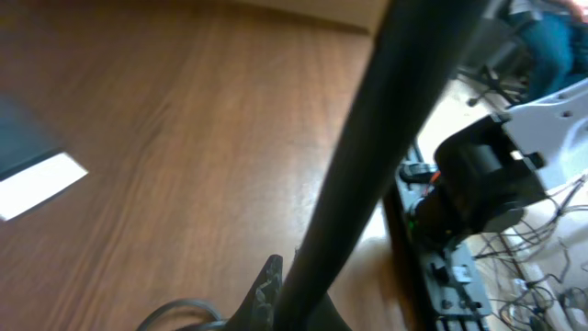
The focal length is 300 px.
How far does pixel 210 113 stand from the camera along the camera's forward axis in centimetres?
44.3

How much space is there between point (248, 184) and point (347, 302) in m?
0.18

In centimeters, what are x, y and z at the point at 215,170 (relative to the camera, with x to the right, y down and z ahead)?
(-10.1, 0.6, 38.1)

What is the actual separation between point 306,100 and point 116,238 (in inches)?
13.41

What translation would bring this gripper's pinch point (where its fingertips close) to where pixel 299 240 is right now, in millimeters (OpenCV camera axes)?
(7, 52, 250)

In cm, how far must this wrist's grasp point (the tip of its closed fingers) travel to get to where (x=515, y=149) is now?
25.2

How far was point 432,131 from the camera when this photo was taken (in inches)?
20.66

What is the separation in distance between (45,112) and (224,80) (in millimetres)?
247

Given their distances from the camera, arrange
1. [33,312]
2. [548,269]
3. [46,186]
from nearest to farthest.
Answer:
[33,312] < [46,186] < [548,269]

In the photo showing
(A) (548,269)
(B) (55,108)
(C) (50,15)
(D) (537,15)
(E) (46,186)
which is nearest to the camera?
(E) (46,186)

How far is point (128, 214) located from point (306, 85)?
35.1 cm

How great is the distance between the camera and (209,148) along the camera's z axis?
401mm

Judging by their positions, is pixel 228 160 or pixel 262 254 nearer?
pixel 262 254

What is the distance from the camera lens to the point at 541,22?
6.611 ft

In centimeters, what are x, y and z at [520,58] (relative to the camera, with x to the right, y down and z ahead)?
(171.5, -81.7, 224.2)

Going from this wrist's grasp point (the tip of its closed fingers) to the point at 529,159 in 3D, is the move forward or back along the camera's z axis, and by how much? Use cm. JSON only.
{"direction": "forward", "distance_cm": 14.7}

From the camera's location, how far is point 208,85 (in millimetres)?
480

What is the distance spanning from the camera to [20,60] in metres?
0.43

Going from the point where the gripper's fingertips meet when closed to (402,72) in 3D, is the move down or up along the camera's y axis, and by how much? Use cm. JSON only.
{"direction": "up", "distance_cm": 4.9}

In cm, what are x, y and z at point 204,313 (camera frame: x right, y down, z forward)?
(-8.5, 13.9, 27.9)

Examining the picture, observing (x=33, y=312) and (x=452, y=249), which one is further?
(x=452, y=249)

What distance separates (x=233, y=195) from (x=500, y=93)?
2793 mm

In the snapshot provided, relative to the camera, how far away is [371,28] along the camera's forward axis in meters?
0.73

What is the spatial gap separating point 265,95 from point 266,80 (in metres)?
0.04

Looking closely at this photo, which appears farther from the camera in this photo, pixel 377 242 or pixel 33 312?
pixel 377 242

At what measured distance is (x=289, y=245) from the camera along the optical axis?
0.34 metres

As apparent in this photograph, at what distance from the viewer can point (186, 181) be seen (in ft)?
1.19
